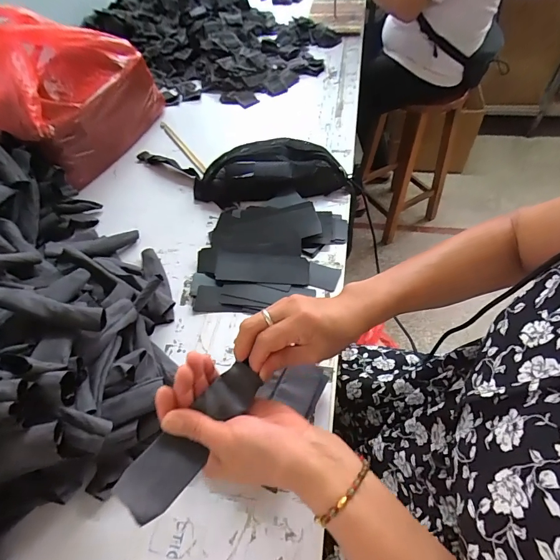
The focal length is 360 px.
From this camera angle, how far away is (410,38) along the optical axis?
1036mm

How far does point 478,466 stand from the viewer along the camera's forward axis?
25.4 centimetres

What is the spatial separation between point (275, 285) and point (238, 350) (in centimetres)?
25.7

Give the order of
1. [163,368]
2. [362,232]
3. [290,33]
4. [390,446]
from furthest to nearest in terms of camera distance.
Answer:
[362,232] > [290,33] > [163,368] > [390,446]

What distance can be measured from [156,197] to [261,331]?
1.750 feet

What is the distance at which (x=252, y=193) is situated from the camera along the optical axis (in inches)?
28.11

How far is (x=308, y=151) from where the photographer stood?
27.75 inches

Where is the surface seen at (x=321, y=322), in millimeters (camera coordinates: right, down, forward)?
(37, 38, 327)

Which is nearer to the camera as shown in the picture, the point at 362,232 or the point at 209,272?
the point at 209,272

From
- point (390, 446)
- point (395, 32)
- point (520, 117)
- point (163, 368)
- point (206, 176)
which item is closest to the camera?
point (390, 446)

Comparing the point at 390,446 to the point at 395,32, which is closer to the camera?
the point at 390,446

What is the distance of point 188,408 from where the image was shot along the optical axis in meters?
0.315

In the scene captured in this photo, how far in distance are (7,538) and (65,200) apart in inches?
21.30

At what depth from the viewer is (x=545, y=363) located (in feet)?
0.793

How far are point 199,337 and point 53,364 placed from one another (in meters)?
0.206

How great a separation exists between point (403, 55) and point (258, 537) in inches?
48.20

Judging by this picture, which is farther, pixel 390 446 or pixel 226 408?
pixel 390 446

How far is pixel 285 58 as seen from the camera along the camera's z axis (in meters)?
1.023

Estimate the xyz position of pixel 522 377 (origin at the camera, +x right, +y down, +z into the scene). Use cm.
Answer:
(16.7, 6.7, 25.1)

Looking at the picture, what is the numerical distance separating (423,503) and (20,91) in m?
0.887

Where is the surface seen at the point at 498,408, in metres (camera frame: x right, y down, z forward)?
(0.156, 0.091, 0.260)

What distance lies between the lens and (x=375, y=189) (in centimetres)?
180.9

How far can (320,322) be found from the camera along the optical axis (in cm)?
32.7
